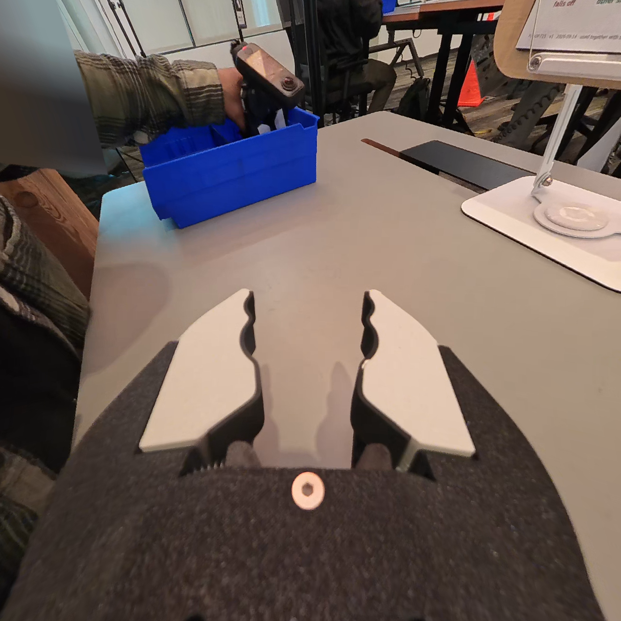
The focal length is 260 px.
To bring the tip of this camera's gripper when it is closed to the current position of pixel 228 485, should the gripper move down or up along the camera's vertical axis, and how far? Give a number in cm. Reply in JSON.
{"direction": "down", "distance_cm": 4.3}

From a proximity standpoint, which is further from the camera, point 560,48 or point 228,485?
point 560,48

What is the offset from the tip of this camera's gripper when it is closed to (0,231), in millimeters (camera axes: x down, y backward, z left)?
(-77, -141, 339)

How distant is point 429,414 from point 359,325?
0.678 feet

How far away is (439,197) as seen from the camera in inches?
16.26

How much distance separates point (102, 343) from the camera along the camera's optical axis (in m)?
0.297

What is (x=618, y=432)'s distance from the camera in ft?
0.611

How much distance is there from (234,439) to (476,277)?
1.045ft

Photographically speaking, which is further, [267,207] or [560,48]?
[267,207]

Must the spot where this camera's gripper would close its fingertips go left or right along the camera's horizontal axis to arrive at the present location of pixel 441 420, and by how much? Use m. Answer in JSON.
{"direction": "right", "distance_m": 0.034}

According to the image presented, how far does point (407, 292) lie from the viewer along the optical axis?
0.295 m

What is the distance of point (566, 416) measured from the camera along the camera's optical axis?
0.196 meters

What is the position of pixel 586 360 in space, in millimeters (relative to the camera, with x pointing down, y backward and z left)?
(42, -222, -235)

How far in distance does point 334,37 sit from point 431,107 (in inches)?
40.62

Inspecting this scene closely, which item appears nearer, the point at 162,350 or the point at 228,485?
the point at 228,485

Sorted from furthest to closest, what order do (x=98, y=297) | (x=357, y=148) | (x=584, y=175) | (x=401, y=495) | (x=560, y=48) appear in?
(x=357, y=148)
(x=584, y=175)
(x=98, y=297)
(x=560, y=48)
(x=401, y=495)

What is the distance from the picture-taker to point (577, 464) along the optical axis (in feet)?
0.581

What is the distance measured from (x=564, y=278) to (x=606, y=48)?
0.203 m

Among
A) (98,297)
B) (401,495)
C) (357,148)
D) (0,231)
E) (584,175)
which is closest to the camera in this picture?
(401,495)

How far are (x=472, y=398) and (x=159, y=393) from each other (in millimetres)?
86

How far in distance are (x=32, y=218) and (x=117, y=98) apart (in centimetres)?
41.2

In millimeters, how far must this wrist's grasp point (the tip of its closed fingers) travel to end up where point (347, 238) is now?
252

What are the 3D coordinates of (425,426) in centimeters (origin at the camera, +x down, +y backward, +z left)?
(2.9, -6.5, -2.9)

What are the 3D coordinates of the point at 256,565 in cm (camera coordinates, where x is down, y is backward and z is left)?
(3.9, -4.0, 0.8)

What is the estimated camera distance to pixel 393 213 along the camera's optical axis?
40.0 cm

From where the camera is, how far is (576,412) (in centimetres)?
19.7

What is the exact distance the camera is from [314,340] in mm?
268
